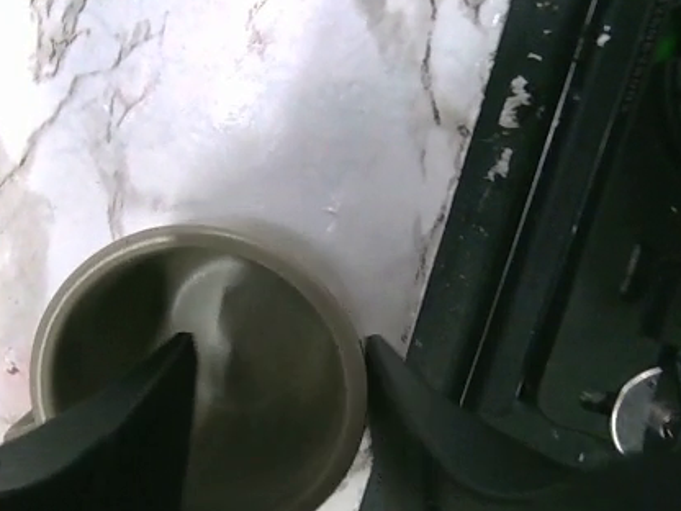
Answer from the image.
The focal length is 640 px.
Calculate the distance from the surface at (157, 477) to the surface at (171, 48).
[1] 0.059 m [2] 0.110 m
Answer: [2] 0.110 m
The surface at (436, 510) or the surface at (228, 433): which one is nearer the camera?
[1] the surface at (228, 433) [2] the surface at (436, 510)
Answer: [2] the surface at (436, 510)
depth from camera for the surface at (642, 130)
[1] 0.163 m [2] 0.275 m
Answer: [1] 0.163 m
